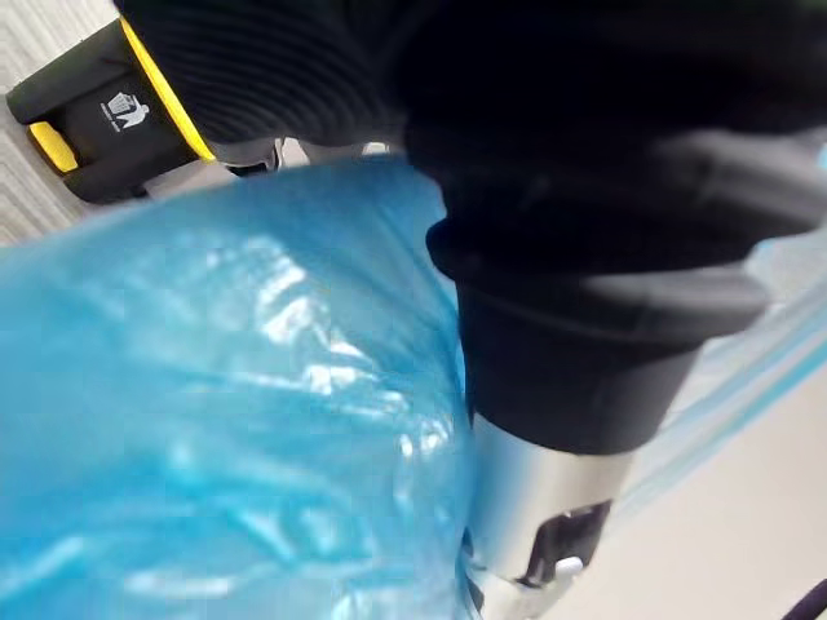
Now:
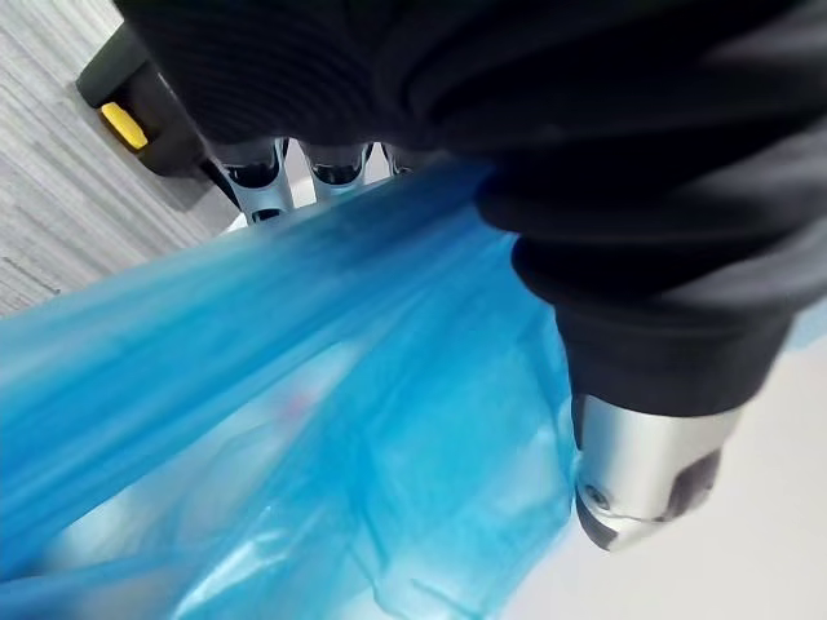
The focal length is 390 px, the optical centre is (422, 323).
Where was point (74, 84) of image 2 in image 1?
[3, 97]
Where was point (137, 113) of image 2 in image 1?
[71, 135]
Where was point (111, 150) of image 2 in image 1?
[33, 169]
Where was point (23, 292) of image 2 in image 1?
out of view
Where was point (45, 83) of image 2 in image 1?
out of view
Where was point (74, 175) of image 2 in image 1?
out of view
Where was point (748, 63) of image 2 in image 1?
on the gripper
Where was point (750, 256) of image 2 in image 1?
on the gripper
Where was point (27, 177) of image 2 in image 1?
out of view
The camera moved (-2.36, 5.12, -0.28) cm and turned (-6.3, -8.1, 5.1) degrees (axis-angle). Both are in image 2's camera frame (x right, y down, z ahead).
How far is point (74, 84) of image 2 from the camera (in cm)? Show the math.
Same point in image 1: (3, 97)
Lens distortion: too large to triangulate
Depth by eye ≈ 98.1 cm
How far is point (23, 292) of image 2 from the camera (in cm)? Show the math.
Same point in image 1: out of view, so can't triangulate
Depth by eye ≈ 70.2 cm
